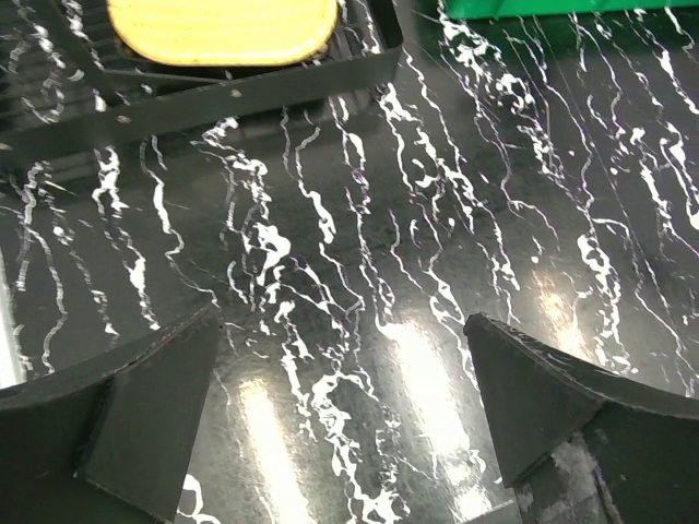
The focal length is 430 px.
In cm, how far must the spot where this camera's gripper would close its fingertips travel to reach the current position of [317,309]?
24.6

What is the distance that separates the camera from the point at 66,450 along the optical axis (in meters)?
0.07

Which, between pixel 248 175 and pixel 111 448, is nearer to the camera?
pixel 111 448

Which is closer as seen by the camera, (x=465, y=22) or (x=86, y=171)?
(x=86, y=171)

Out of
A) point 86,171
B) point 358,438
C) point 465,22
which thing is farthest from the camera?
point 465,22

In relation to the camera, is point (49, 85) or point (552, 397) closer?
point (552, 397)

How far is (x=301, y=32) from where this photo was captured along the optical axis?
38.0 centimetres

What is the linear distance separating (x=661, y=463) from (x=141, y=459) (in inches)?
3.82

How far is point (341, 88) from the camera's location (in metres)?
0.40

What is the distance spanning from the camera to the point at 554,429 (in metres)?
0.09

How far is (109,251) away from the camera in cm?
38.7

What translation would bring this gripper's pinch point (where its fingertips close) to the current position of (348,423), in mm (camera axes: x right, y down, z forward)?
(0, 120, 227)

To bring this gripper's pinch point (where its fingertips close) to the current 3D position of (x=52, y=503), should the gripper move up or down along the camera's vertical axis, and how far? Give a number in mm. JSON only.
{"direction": "down", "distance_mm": 19}

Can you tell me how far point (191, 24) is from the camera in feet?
1.23

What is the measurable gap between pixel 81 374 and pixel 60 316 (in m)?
0.35

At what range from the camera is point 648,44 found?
0.48 metres

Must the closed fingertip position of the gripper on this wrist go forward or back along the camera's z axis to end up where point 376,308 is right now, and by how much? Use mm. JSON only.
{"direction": "forward", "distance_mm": 249}

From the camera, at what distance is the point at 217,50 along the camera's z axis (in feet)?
1.22

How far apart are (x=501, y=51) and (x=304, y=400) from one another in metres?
0.42

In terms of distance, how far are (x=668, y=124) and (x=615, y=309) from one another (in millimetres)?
221

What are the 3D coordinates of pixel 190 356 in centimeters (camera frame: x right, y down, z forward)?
(-4.5, 2.6, 12.0)

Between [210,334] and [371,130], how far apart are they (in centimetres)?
34.1

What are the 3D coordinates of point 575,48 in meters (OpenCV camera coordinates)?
(0.251, -0.243, 0.471)

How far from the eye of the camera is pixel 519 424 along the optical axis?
10.8 centimetres

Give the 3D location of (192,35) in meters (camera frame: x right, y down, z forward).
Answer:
(-0.140, -0.204, 0.372)

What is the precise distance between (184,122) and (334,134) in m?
0.14

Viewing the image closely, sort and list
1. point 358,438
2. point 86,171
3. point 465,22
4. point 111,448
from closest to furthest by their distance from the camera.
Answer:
point 111,448 < point 358,438 < point 86,171 < point 465,22
